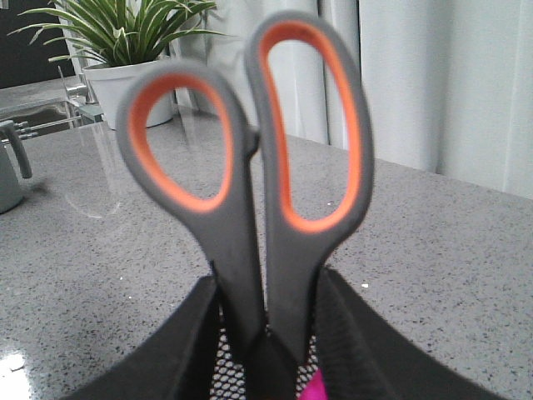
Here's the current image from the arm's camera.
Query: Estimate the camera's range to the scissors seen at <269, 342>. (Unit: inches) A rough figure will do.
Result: 4
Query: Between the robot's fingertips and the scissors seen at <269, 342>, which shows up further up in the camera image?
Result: the robot's fingertips
